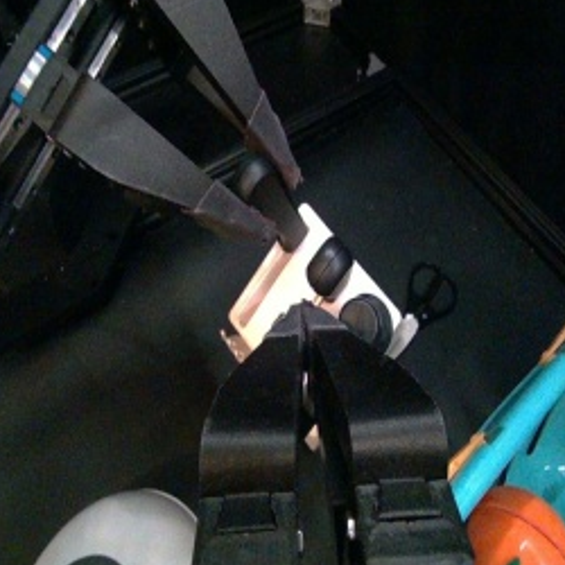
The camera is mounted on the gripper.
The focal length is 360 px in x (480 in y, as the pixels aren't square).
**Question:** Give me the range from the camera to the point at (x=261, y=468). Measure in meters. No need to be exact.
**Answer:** Close to 0.07 meters.

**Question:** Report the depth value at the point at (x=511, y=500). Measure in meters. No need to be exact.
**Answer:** Around 0.21 meters.

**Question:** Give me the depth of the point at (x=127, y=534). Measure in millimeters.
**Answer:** It's roughly 203 millimeters from the lens.

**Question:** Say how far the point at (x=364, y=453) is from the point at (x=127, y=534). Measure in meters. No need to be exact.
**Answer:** About 0.19 meters apart.

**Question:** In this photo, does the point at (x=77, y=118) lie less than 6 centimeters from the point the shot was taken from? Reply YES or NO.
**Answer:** NO

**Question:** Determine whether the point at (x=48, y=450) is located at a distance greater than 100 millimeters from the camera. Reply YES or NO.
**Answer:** YES

